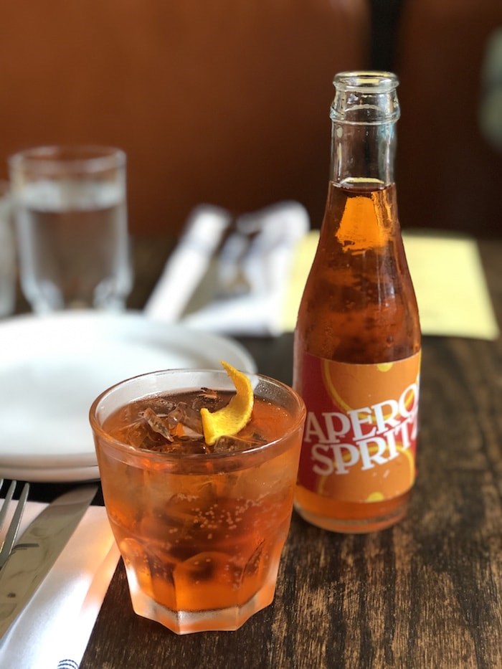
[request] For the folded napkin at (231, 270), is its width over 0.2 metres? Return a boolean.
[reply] False
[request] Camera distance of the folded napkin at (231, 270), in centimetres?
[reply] 85.3 centimetres
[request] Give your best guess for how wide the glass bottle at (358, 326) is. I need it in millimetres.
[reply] 54 millimetres
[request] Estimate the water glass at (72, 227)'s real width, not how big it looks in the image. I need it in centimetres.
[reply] 7.4 centimetres
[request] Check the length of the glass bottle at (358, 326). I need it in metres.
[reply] 0.202 metres
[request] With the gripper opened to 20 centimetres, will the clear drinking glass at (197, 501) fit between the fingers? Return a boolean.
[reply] True
